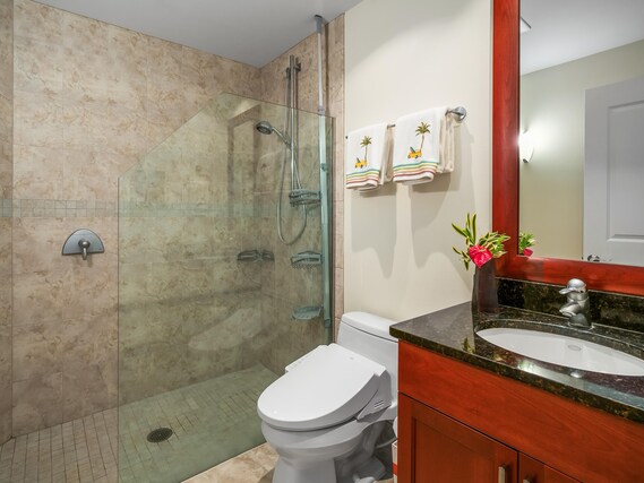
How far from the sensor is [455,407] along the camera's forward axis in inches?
34.1

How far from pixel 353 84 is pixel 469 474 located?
1820mm

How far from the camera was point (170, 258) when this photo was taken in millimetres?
1697

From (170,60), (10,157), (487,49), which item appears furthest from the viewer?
(170,60)

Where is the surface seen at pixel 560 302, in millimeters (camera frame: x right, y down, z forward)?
(783, 200, 1141)

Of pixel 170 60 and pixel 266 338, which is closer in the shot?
pixel 266 338

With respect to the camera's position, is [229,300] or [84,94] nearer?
[229,300]

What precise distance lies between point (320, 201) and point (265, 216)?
0.39 m

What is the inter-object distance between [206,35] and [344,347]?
2121 mm

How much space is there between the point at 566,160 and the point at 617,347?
1.99 ft

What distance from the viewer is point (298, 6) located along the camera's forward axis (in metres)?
1.94

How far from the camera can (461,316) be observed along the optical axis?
1142 millimetres

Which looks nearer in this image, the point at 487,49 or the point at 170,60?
the point at 487,49

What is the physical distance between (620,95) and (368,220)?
110cm

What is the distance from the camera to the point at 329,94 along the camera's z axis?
83.6 inches

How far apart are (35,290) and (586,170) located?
8.76ft

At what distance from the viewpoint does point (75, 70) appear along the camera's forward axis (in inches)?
81.3

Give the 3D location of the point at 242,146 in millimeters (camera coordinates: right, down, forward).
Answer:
(-381, -457, 1685)

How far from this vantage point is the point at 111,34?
2.16 meters

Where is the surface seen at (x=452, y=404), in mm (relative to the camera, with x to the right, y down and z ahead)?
(326, 408, 874)

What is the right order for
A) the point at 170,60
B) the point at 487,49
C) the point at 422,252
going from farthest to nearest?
the point at 170,60 > the point at 422,252 > the point at 487,49

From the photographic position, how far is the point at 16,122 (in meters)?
1.92

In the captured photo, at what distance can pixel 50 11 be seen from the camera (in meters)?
1.99
